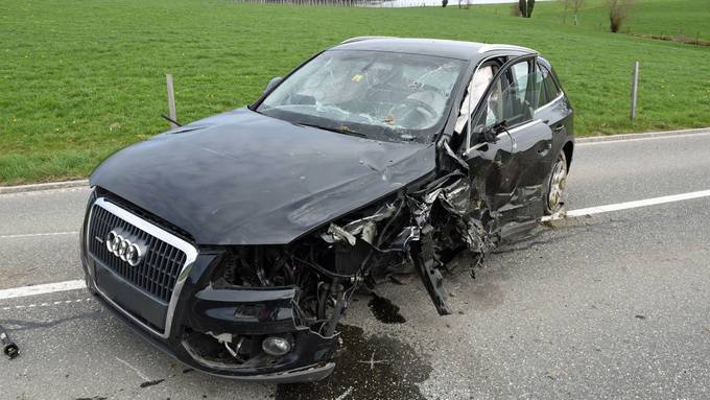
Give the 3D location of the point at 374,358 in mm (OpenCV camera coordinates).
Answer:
(117, 960, 3480)

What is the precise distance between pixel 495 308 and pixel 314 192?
1.87 meters

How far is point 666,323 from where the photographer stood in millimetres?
4062

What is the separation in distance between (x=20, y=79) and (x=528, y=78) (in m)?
11.8

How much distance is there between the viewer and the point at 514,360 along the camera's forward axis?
3543 millimetres

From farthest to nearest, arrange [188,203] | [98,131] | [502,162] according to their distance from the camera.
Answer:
[98,131] → [502,162] → [188,203]

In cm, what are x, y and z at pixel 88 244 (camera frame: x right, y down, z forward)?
(-154, 26, 332)

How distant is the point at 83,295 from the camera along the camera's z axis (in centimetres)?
414

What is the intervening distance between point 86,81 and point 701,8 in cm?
6976

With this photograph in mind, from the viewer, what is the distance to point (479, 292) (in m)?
4.43

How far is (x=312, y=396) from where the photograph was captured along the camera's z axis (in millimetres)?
3098

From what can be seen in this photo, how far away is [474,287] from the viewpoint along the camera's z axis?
4508 mm

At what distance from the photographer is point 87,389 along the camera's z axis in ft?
10.2

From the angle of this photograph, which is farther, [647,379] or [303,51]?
[303,51]

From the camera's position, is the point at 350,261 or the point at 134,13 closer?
the point at 350,261

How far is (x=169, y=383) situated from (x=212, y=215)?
1.05 m

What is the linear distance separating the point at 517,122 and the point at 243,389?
310 centimetres

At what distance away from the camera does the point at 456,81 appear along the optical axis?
14.1ft

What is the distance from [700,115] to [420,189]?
12.2 metres

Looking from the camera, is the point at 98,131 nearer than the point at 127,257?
No

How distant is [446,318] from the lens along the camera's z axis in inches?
159

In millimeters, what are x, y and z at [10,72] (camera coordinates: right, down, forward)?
(-8004, -2964, 13391)

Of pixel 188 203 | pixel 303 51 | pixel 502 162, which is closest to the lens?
pixel 188 203
